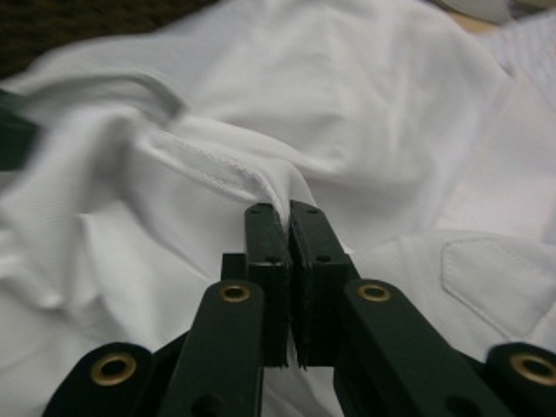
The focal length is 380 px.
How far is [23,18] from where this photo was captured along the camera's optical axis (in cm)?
22.0

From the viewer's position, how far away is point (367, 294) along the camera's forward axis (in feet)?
0.240

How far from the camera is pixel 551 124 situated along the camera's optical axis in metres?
0.256

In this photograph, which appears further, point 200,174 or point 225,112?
point 225,112

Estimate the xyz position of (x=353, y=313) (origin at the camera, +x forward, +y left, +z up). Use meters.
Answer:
(0.067, -0.013, -0.018)

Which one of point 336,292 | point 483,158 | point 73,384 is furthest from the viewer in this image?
point 483,158

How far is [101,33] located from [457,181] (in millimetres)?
261

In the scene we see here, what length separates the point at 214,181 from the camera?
0.438 feet

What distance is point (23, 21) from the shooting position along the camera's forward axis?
8.70 inches

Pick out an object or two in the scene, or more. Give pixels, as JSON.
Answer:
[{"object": "white garment", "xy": [330, 112]}]

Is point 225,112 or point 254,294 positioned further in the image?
point 225,112

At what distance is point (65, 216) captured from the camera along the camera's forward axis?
0.136 m

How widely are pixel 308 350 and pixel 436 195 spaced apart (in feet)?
0.543

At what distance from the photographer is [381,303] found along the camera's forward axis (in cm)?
7.0

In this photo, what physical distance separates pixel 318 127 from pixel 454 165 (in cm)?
9.0

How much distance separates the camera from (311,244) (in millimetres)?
84

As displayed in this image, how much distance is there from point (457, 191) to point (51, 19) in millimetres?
274

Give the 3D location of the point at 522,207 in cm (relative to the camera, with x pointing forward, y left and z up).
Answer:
(22.0, -13.5, 0.1)
